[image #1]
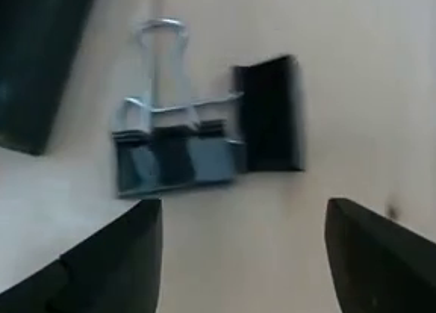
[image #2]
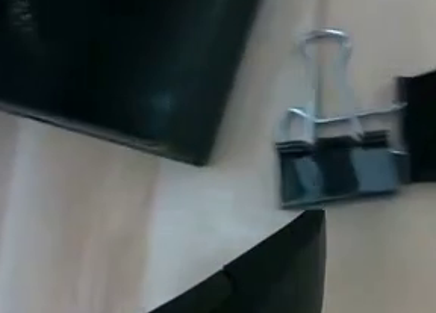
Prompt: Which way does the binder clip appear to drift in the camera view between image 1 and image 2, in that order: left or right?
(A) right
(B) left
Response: A

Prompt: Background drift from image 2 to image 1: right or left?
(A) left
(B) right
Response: A

